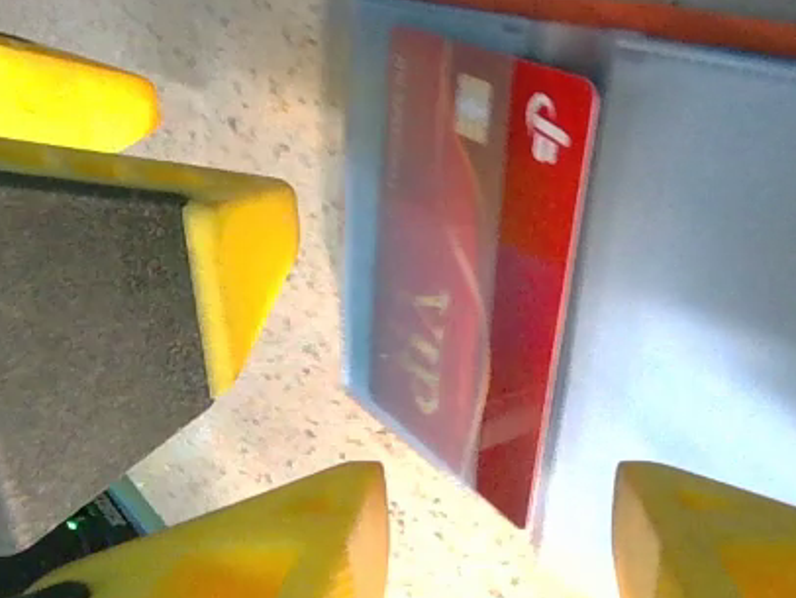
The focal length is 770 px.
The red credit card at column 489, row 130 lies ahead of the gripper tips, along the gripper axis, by 6.6 cm.
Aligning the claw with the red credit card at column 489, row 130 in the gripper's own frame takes 0.2 cm to the left and 2.3 cm up.
